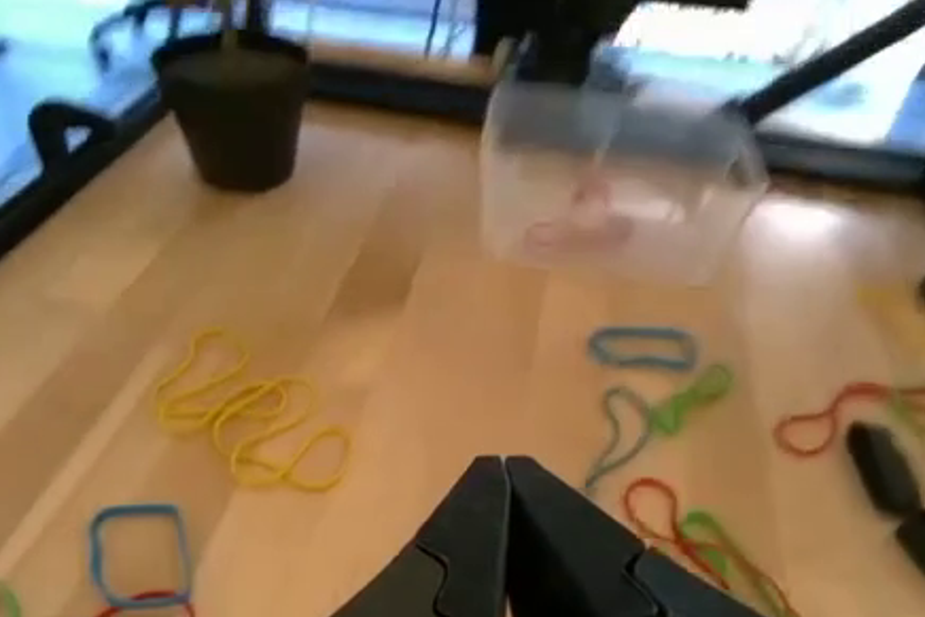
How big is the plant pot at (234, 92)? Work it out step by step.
True span ≈ 10.5 cm
Opposite edges: (229, 51), (245, 190)
Span in pixels = √((245 - 229)² + (190 - 51)²) = 140 px
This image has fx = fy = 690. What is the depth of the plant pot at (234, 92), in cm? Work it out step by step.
Depth = focal length × true span / span in pixels = 690 × 10.5 / 140 = 51.8 cm
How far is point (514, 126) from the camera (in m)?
0.570
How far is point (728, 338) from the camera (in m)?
0.472
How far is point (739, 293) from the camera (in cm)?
50.9
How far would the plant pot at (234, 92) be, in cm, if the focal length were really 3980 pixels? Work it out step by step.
Depth = focal length × true span / span in pixels = 3980 × 10.5 / 140 = 298.5 cm
